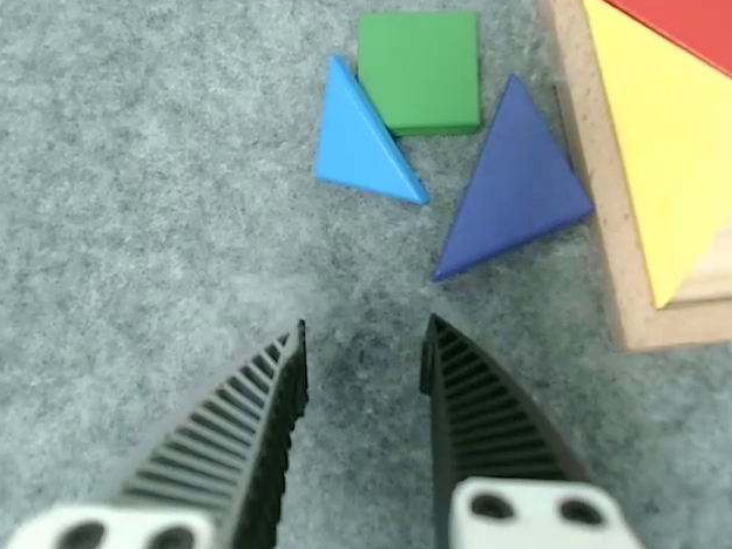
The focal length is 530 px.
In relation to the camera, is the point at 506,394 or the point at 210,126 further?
the point at 210,126

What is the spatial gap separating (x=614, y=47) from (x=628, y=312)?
0.261 ft

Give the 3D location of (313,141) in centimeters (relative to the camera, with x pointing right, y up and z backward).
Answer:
(-1.6, 4.1, -16.5)

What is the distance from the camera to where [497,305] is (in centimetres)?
15.0

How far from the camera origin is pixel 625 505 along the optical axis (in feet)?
0.453

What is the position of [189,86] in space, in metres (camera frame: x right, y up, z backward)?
(-0.057, 0.061, -0.172)

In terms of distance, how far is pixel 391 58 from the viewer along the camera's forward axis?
15.9cm

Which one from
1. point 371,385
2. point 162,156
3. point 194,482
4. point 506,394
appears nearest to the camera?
point 194,482

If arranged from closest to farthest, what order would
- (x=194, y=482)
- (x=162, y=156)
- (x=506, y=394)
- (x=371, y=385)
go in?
(x=194, y=482)
(x=506, y=394)
(x=371, y=385)
(x=162, y=156)

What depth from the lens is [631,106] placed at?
0.154m

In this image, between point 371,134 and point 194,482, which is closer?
point 194,482

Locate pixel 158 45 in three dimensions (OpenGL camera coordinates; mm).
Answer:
(-69, 76, -176)

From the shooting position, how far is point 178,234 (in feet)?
0.530

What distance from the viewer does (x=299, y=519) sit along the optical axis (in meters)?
0.140

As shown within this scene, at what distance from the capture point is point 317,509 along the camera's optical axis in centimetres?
14.0

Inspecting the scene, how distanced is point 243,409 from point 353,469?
5.4cm

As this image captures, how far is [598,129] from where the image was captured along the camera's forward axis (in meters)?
0.153

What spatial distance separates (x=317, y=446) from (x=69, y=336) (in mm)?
81

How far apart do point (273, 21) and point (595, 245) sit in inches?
4.87

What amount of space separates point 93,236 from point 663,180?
0.168 metres

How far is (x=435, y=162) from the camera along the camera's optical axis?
160mm

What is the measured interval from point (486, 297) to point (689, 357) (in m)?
0.056
